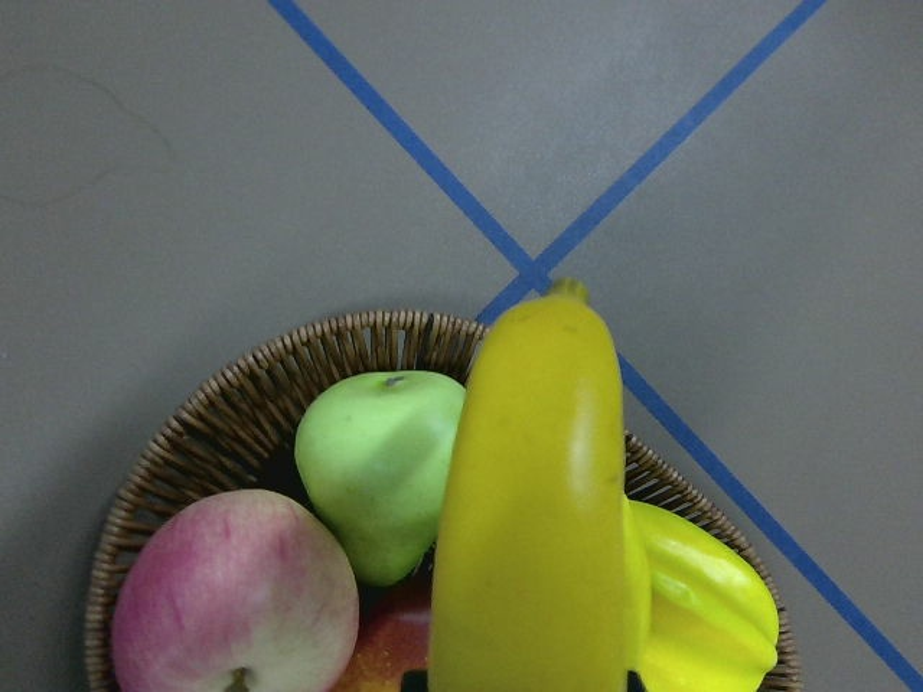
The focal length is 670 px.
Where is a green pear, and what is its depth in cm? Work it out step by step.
Position in the image: (377, 436)
Edges: (350, 561), (388, 372)
Size in the image = √((388 - 350)² + (561 - 372)²) = 193 px
True size ≈ 7.6 cm
Distance = focal length · true size / size in the image = 670 · 7.6 / 193 = 26.4 cm
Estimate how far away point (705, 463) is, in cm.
35.0
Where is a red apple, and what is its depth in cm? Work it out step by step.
Position in the image: (241, 594)
Edges: (120, 591), (356, 591)
Size in the image = 356 - 120 = 236 px
True size ≈ 7.9 cm
Distance = focal length · true size / size in the image = 670 · 7.9 / 236 = 22.4 cm
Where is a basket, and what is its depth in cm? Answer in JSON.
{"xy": [228, 438], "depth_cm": 28.0}
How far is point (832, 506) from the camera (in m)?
0.362
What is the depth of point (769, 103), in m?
0.388
